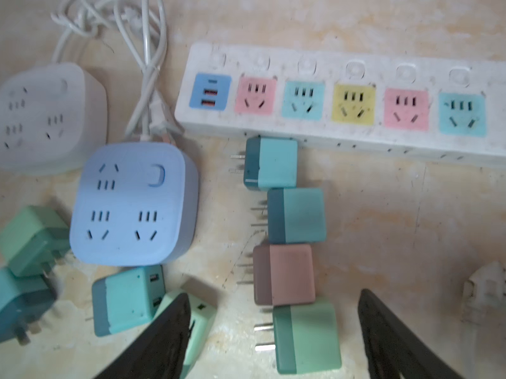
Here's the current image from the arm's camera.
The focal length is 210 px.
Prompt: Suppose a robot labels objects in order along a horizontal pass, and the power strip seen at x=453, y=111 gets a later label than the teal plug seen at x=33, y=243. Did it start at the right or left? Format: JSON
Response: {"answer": "left"}

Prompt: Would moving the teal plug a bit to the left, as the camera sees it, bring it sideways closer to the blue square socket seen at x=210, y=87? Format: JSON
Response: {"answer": "no"}

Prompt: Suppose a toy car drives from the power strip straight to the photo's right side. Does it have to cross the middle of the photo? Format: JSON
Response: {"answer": "no"}

